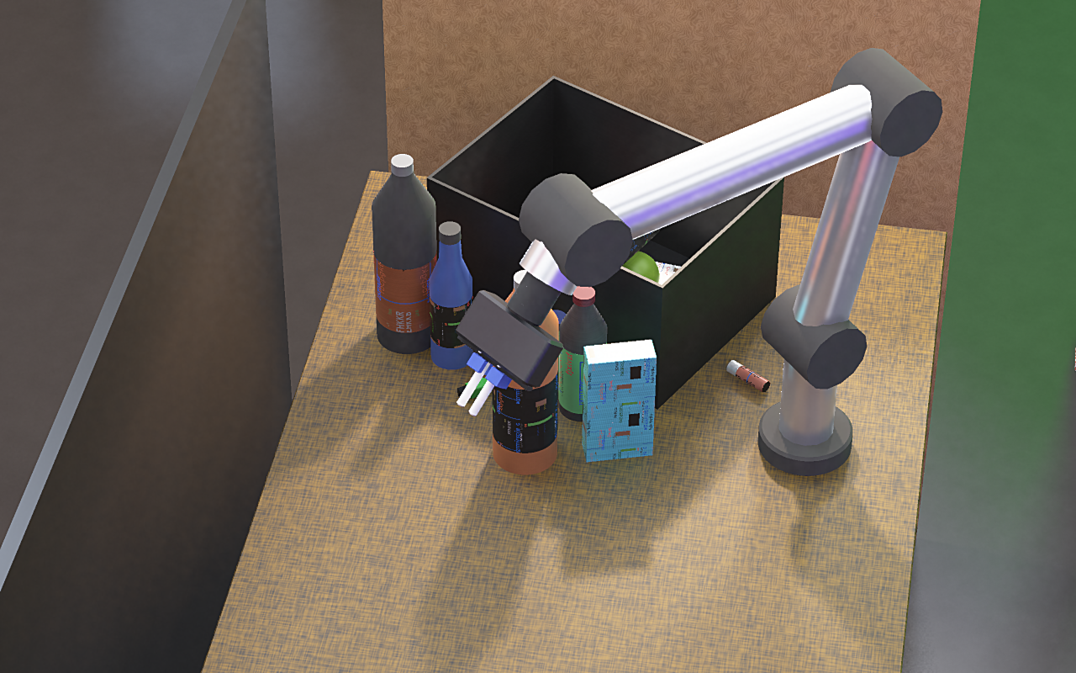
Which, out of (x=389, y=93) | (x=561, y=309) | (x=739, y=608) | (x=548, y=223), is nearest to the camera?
(x=548, y=223)

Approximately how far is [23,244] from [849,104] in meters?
2.42

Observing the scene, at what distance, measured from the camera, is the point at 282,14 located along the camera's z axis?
635.3 cm

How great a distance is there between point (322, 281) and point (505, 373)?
2025mm

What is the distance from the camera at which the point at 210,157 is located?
4234 millimetres

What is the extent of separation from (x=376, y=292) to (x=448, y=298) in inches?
5.04

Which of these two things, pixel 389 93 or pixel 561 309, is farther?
pixel 389 93

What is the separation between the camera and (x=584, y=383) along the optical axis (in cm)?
407.8

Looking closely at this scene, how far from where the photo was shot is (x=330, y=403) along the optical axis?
4228mm

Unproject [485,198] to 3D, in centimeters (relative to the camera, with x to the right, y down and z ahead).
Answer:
(-7.6, -19.9, 440.8)

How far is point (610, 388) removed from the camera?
4057mm

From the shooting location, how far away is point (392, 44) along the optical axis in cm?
467.4

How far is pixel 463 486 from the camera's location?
4104 millimetres

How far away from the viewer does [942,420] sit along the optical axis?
5.42 m

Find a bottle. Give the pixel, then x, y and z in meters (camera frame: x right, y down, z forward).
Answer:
(574, 338), at (0.049, 0.003, 4.108)

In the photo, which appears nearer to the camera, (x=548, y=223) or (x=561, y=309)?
(x=548, y=223)

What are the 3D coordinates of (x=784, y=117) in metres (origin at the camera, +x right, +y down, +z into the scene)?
(0.306, -0.271, 3.775)

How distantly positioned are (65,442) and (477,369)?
19.91 inches
